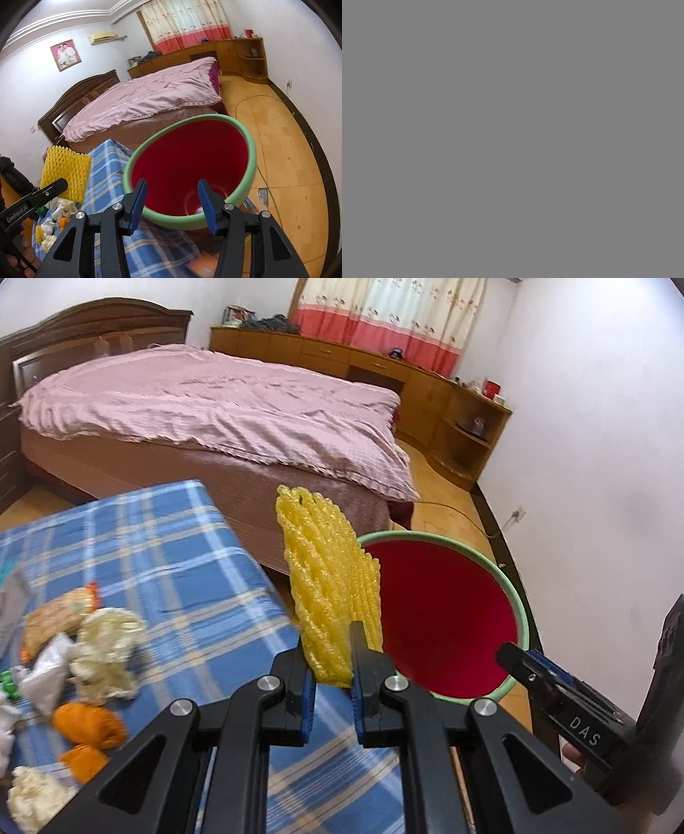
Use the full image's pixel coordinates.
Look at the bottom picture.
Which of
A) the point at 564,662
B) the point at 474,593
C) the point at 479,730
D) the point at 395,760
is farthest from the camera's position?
the point at 564,662

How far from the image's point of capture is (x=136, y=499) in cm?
30.8

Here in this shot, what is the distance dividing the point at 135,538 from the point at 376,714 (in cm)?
31.7

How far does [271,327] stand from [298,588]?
10.911 feet

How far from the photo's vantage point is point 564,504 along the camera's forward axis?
1049 mm

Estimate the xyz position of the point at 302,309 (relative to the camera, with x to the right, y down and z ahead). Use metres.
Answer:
(-0.416, -2.672, 2.256)

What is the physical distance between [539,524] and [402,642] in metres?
1.233

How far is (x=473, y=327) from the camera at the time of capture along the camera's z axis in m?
2.117

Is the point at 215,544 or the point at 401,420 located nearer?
the point at 215,544

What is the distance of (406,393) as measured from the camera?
2.476 metres

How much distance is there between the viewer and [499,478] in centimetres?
179.3

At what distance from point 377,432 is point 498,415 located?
179.0 cm

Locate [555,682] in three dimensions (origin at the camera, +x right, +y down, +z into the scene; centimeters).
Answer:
(12.3, 7.3, 12.0)

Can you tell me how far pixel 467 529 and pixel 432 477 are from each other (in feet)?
2.229

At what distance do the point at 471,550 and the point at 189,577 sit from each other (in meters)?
0.343

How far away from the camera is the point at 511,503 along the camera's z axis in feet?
5.125

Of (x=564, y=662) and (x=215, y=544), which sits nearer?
(x=215, y=544)

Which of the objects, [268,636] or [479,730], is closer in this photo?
[479,730]

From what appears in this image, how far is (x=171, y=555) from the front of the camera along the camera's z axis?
26.5cm

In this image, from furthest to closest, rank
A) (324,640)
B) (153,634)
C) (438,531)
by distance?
(438,531) > (153,634) > (324,640)

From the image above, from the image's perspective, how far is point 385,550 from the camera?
365 mm

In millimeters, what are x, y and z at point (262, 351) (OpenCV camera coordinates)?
(-832, -2180, 2416)

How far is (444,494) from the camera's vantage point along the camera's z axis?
2061mm
